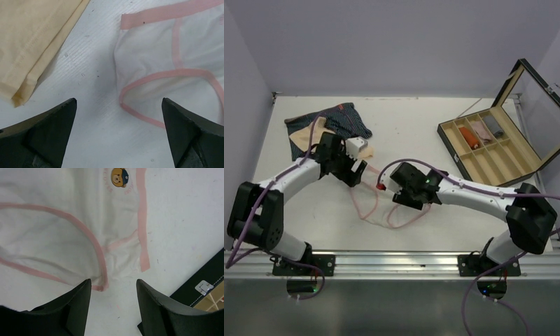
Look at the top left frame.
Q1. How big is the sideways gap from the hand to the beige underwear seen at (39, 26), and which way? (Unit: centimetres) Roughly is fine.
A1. 9 cm to the left

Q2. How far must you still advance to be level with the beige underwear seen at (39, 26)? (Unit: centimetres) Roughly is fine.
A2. 7 cm

